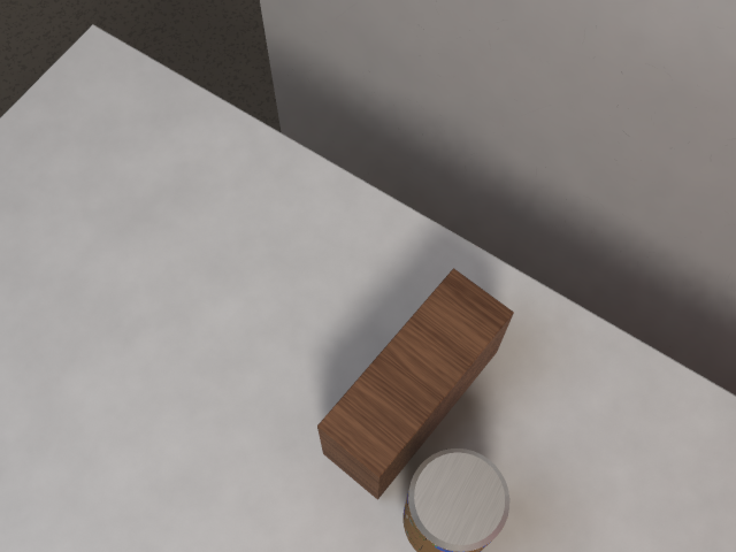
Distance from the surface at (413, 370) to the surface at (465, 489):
9.9 cm
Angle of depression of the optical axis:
66°
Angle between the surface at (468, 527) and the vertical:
90°
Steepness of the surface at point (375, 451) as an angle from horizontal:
0°
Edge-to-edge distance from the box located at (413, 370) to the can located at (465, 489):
1.8 cm
